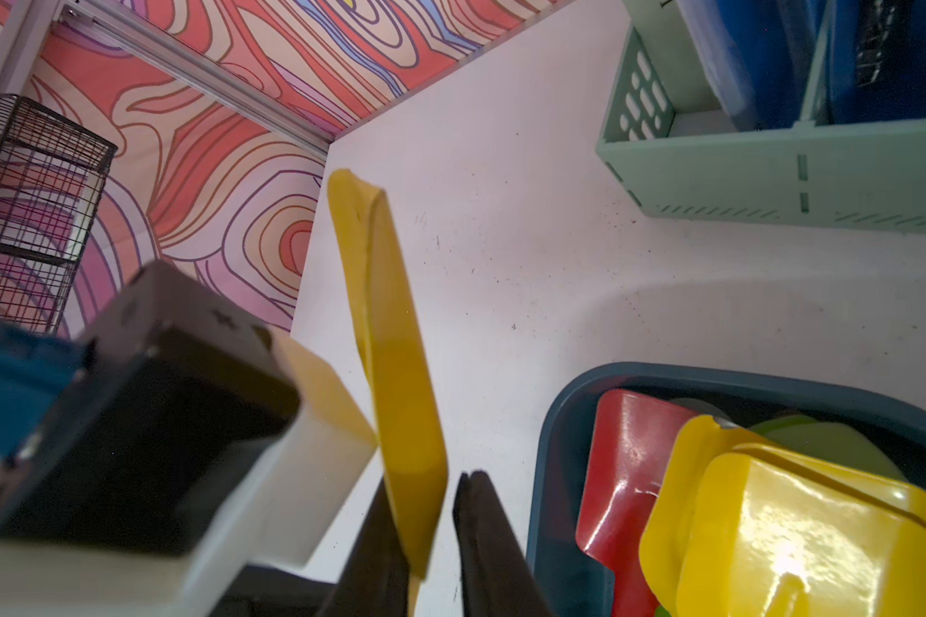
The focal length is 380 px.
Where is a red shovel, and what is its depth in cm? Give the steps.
Location: (639, 422)
Opposite edges: (614, 573), (650, 397)
Apparent size = sqrt((650 - 614)**2 + (573 - 397)**2) = 180 px
Physical size ~ 8.9 cm
Distance from the camera = focal length * physical size / apparent size = 380 * 8.9 / 180 = 18.8 cm
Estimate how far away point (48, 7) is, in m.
0.458
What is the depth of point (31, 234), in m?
0.442
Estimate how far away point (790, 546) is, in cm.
14.4
